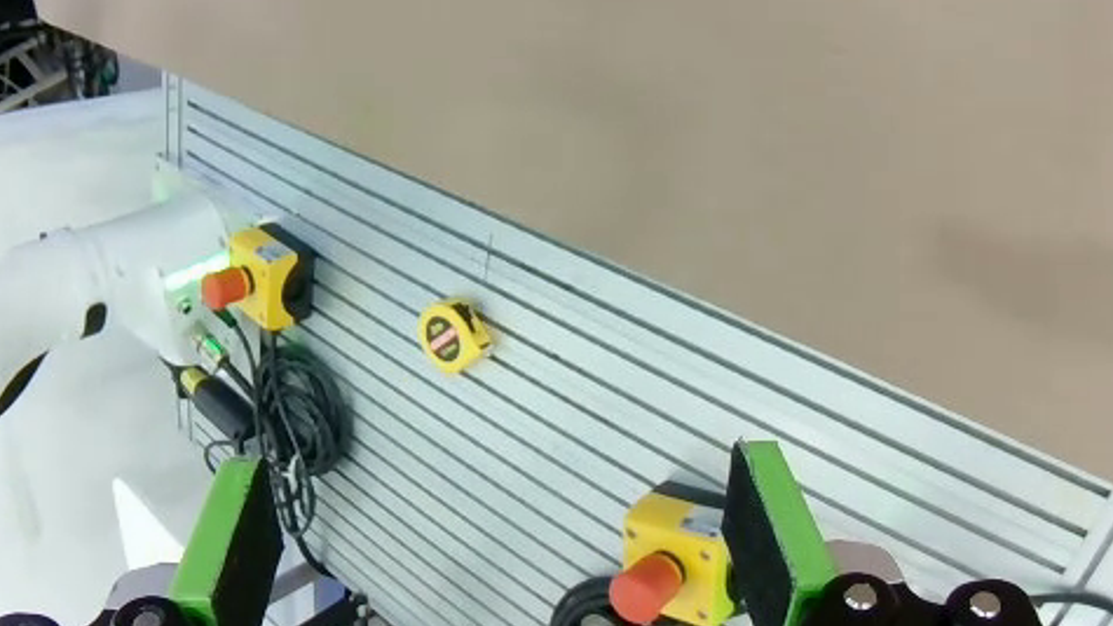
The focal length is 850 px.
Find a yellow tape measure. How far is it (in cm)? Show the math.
Pixel: (453, 331)
Endpoints: (434, 303), (475, 365)
Size in the image = sqrt((475 - 434)^2 + (365 - 303)^2) = 74 px
Actual size ≈ 6.1 cm
Depth = focal length * actual size / size in the image = 850 * 6.1 / 74 = 70.1 cm
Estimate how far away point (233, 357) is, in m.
0.91
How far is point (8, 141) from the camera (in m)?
1.74
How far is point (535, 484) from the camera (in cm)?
69.3
